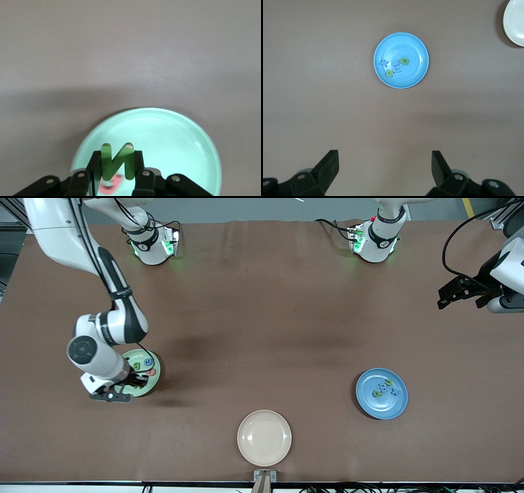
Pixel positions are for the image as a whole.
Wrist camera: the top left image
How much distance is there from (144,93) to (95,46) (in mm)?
93

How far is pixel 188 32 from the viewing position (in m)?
0.241

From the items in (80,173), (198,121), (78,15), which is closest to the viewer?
(80,173)

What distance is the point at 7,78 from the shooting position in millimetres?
226

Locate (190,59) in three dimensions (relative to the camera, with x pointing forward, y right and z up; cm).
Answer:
(24.3, 8.6, 5.5)

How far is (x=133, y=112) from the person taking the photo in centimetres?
22.2

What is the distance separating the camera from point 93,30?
0.231 meters

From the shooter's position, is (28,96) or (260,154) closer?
(28,96)

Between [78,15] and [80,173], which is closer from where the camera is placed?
[80,173]

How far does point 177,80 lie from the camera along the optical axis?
0.244 m

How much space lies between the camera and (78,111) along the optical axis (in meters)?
0.236

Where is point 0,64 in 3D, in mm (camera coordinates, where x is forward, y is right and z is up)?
(224, -173, 45)

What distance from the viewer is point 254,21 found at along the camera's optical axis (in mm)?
247

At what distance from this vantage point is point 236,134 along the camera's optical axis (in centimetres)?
25.7

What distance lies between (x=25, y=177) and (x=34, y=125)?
74 mm

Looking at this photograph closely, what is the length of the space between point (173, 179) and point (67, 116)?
174 mm

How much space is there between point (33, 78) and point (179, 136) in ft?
0.711
